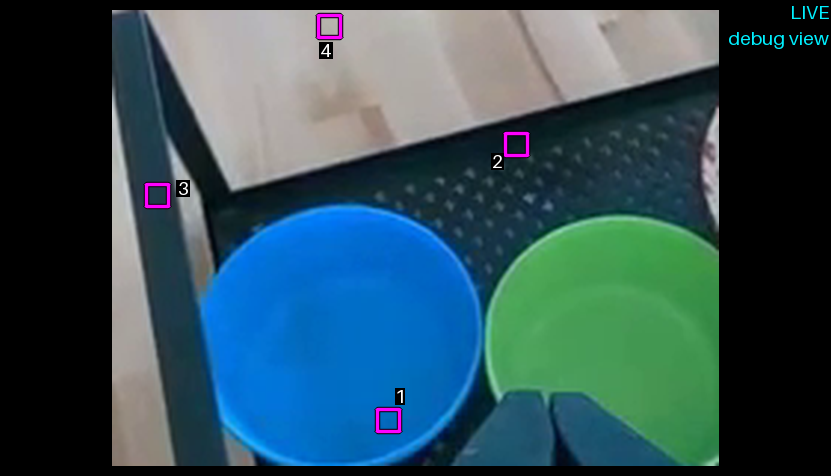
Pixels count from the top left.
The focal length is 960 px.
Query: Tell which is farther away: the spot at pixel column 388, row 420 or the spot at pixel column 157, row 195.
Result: It's the spot at pixel column 388, row 420.
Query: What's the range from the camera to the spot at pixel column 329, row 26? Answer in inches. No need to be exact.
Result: Depth: 22 inches.
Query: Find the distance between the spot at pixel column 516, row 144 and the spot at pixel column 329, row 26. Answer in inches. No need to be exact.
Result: About 5 inches, straight-line.
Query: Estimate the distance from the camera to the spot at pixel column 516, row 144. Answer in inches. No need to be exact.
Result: I'd say 20 inches.
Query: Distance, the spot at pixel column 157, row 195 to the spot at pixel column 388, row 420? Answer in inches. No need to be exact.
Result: Roughly 6 inches.
